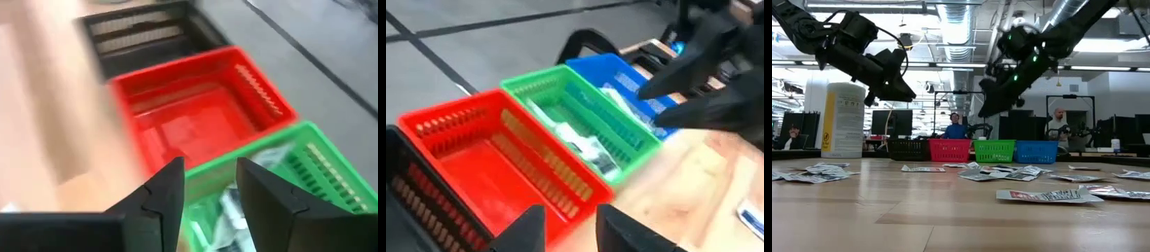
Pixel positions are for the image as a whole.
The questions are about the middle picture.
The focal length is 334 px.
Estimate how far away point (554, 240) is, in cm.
22.7
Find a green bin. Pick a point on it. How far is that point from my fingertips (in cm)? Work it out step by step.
Where the fingertips would meet: at (572, 222), depth ≈ 11.0 cm
Green bin: at (587, 130), depth ≈ 40.9 cm
Ahead = object depth - fingertip depth = 40.9 - 11.0 = 29.9 cm
Right of the fingertips ≈ 4.5 cm
Down from the fingertips ≈ -6.0 cm
Distance = √(ahead² + right² + down²) = √(29.9² + 4.5² + (-6.0)²) = 30.8 cm
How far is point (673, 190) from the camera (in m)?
0.410
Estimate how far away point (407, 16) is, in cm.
215.3
